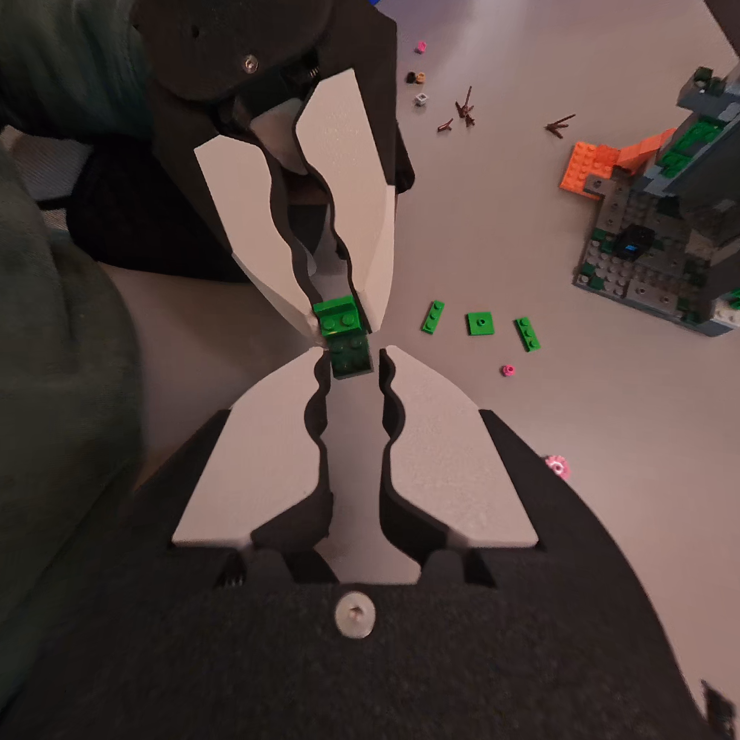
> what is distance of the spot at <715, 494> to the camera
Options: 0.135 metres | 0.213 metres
0.213 metres
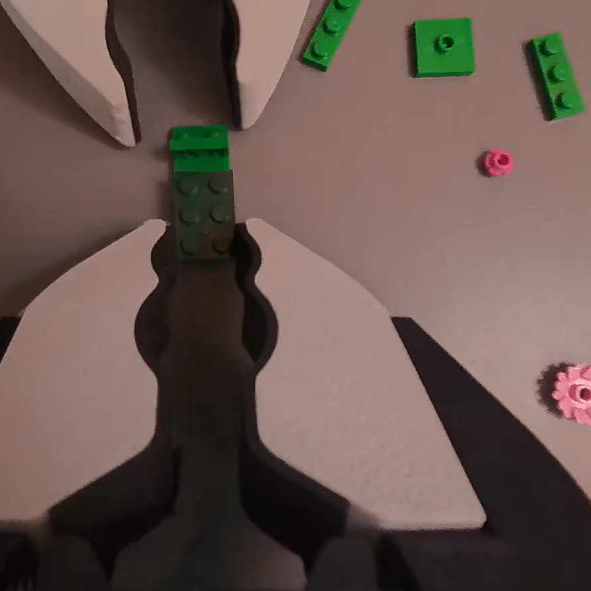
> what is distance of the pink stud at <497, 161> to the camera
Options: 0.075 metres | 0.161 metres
0.161 metres
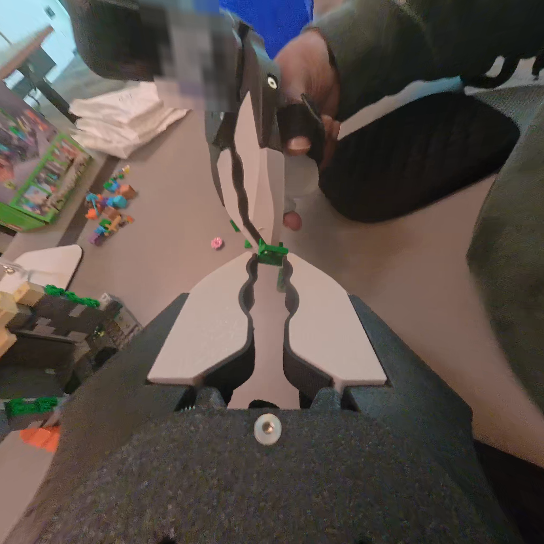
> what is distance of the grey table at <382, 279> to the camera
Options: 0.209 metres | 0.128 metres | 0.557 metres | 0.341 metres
0.209 metres
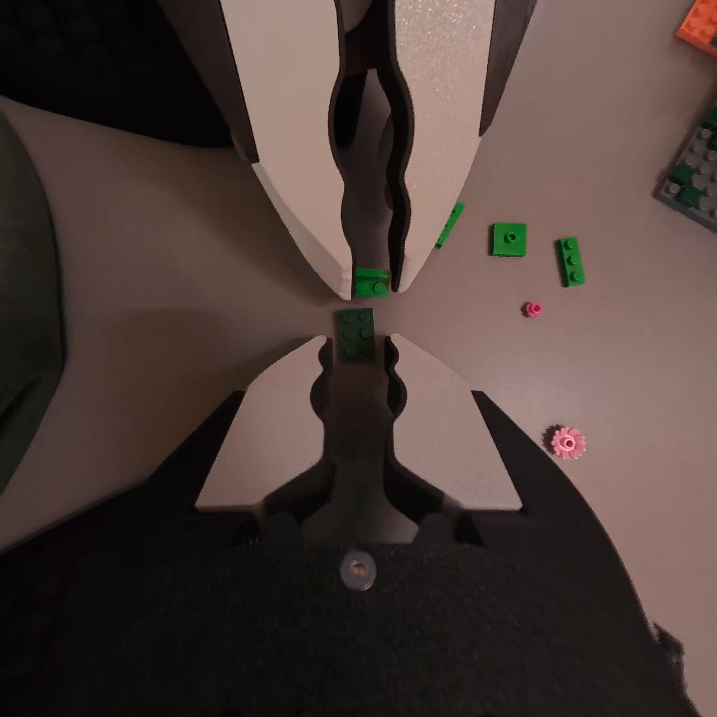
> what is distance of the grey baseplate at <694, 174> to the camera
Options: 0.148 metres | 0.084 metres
0.148 metres
